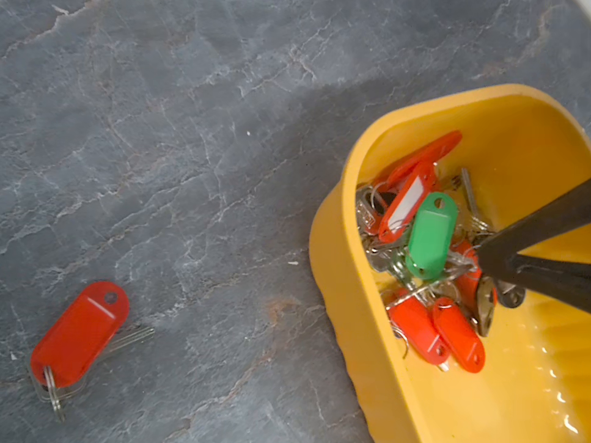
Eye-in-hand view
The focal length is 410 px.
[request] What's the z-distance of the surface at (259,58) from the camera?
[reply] 25.3 centimeters
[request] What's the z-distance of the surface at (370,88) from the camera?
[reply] 27.9 centimeters
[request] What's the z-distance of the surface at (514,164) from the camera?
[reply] 26.2 centimeters
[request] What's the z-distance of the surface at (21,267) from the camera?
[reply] 17.4 centimeters
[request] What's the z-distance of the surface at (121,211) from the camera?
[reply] 19.7 centimeters
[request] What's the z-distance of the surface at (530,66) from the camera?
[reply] 34.8 centimeters
